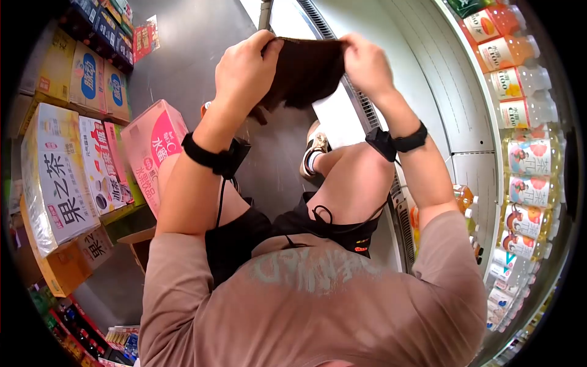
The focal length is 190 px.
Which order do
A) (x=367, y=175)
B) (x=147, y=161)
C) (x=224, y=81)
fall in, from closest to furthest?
1. (x=224, y=81)
2. (x=367, y=175)
3. (x=147, y=161)

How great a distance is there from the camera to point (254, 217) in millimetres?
487

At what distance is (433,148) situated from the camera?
0.24 m

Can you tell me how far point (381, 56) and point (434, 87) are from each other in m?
0.68

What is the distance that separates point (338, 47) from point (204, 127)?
255 millimetres

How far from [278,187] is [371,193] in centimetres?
54.3

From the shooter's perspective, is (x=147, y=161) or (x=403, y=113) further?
(x=147, y=161)

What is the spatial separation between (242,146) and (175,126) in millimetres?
471

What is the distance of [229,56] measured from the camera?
0.20m

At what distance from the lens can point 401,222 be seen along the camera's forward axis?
0.58 m

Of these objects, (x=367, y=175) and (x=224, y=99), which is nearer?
(x=224, y=99)

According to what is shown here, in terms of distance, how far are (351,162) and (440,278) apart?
1.040ft

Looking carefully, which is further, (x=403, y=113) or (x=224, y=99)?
(x=403, y=113)

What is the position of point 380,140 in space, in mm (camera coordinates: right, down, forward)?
(154, -59, 298)

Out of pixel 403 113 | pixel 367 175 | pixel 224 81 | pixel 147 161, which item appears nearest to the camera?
pixel 224 81

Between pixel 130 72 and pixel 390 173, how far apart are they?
1.33 m

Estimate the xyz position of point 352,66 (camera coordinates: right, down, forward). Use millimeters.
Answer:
(93, -166, 243)

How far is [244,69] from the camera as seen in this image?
197 millimetres

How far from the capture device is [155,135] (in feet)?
1.81

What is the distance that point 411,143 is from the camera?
24.9 cm

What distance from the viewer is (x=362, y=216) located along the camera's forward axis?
412mm

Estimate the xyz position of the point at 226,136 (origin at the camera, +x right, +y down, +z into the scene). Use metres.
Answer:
(-0.084, -0.049, 0.228)

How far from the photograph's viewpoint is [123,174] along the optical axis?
0.52 m
